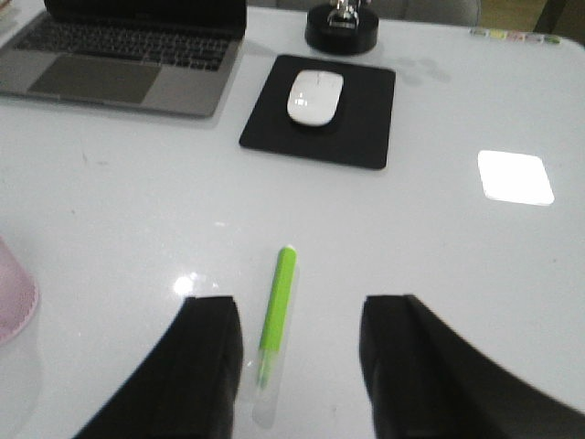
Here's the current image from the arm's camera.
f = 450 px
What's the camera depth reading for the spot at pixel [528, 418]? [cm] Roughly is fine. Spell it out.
seven centimetres
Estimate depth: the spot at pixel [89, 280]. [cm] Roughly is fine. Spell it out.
thirty-eight centimetres
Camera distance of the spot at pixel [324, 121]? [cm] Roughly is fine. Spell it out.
fifty centimetres
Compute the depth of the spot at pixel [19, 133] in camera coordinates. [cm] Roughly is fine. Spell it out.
forty-nine centimetres
